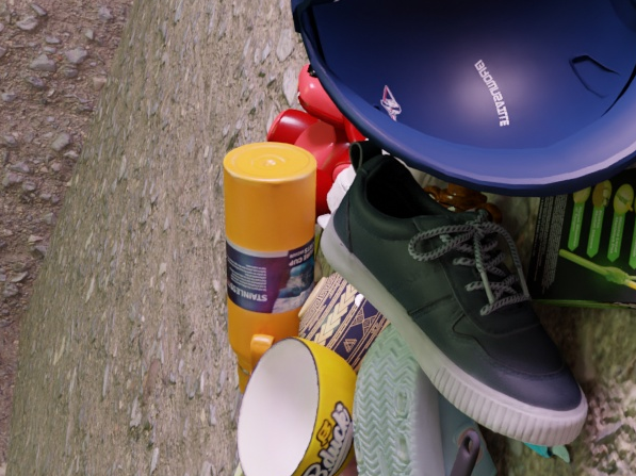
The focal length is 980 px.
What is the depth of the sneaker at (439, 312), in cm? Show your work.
Edges: (350, 156), (583, 428)
True span across the view ≈ 22.6 cm
Span in pixels = √((583 − 350)² + (428 − 156)²) = 358 px
Depth = focal length × true span / span in pixels = 980 × 22.6 / 358 = 61.9 cm
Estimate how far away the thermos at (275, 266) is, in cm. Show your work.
Edges: (245, 144), (243, 387)
True span across the view ≈ 21.1 cm
Span in pixels = √((245 − 243)² + (387 − 144)²) = 243 px
Depth = focal length × true span / span in pixels = 980 × 21.1 / 243 = 85.1 cm
